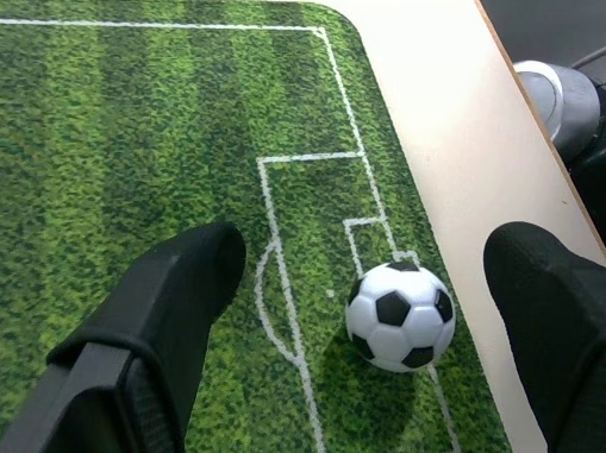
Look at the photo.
Estimate how far the soccer ball at <401, 314> lies from the spot at pixel <89, 274> in the physical scene. Reply in plain English.

Looks like 66 mm.

i need the depth for the spot at pixel <356, 30>
Reply in plain English.

Roughly 150 mm.

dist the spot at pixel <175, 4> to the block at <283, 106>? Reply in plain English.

No block in view, so I can't say.

